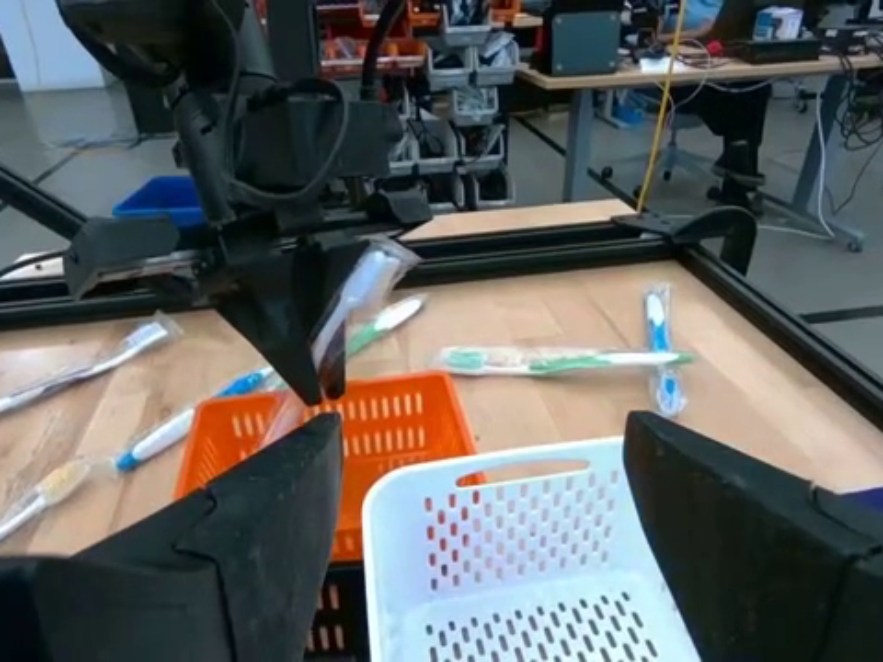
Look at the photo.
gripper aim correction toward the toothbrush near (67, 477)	Left: 0.24 metres / down: 0.16 metres
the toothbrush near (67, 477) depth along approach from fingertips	0.22 metres
